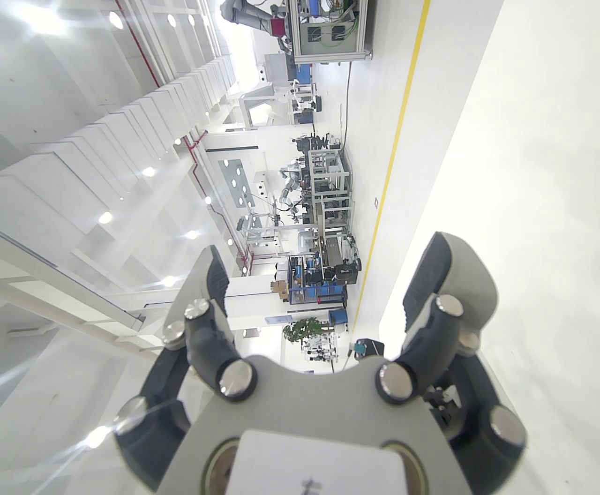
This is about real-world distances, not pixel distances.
Between the spot at (86, 426) and the spot at (189, 256), the distance is 5.29 meters.
The depth at the spot at (86, 426) is 4.84 meters.
The photo places the spot at (135, 176) at a depth of 6.94 meters.
The distance from the spot at (135, 176) to the spot at (83, 183) is 1.53 meters.
The range from the camera to the spot at (189, 256) is 8.76 meters.
